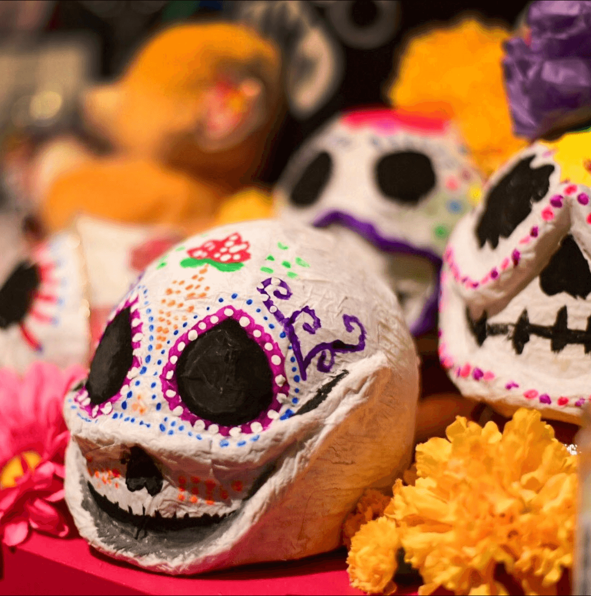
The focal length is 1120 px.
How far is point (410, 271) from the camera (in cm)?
60.7
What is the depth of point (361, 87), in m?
0.79
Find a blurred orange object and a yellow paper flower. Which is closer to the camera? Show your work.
Blurred orange object: pixel (176, 130), depth ≈ 76.5 cm
Yellow paper flower: pixel (462, 86), depth ≈ 62.8 cm
Comparison: 62.8 < 76.5
Answer: yellow paper flower
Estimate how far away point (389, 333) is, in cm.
46.4
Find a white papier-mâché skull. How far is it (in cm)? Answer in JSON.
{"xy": [240, 403], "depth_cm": 43.2}
